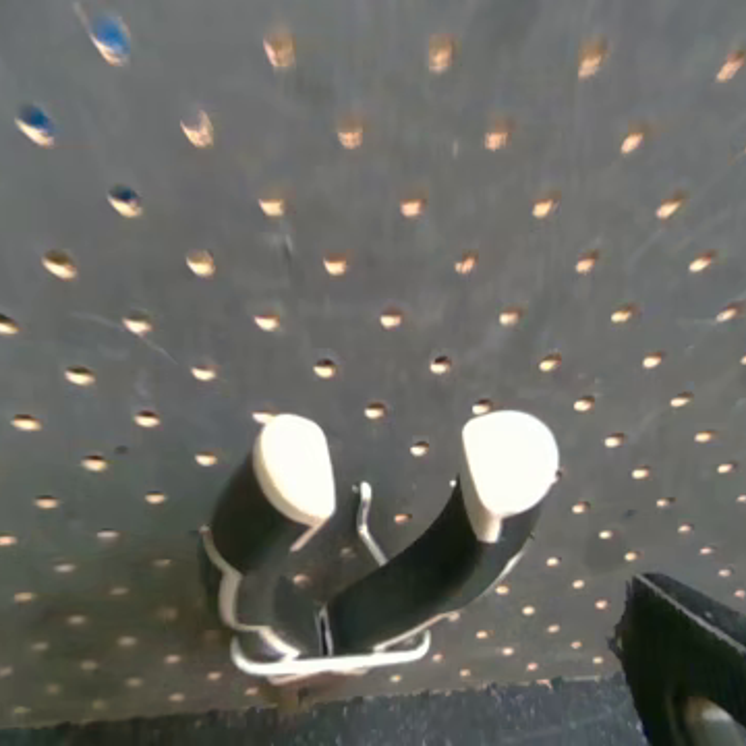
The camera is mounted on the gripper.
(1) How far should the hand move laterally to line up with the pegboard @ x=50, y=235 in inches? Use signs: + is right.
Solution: -1.7
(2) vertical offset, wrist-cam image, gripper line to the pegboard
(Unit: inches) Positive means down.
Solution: -1.7
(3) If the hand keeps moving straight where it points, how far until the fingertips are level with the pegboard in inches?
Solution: 1.7
